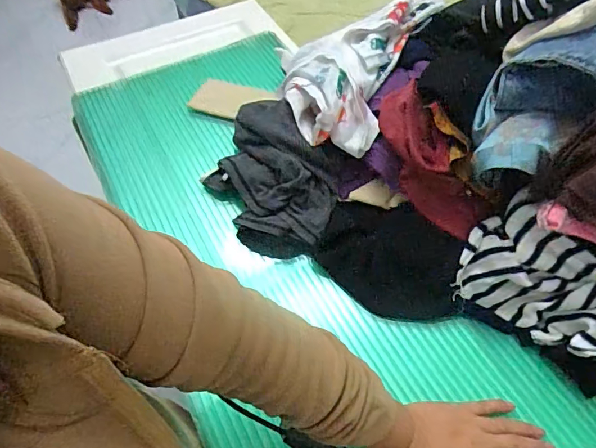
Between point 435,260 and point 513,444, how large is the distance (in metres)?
0.21

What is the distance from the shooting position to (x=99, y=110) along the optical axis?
2.417 feet

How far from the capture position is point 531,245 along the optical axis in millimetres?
504

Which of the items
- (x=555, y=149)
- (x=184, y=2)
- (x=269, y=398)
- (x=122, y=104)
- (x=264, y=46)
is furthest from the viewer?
(x=184, y=2)

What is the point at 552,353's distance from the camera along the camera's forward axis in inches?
20.28

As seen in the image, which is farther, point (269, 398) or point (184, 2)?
point (184, 2)

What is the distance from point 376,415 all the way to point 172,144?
1.644 ft

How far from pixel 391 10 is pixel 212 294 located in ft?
1.75

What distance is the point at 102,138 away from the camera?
2.318ft

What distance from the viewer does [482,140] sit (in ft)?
1.69

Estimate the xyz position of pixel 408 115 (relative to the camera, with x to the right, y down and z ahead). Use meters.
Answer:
(0.143, -0.140, 0.581)

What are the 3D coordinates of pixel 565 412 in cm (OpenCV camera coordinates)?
(29.7, 21.0, 50.1)

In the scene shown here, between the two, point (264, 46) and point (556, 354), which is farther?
point (264, 46)

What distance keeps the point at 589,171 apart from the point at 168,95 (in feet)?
2.00

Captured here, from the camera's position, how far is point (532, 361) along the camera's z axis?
20.56 inches

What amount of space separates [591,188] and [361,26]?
40.3 cm

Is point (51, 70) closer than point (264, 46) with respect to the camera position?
No

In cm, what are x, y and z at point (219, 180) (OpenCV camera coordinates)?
(-11.5, -6.4, 65.8)

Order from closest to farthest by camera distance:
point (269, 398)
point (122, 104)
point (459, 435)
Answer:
1. point (269, 398)
2. point (459, 435)
3. point (122, 104)

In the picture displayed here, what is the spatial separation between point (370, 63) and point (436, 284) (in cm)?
31.6

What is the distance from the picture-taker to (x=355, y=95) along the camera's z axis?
2.037 feet

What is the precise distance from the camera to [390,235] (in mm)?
583

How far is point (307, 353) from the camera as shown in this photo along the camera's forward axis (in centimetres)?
38.4
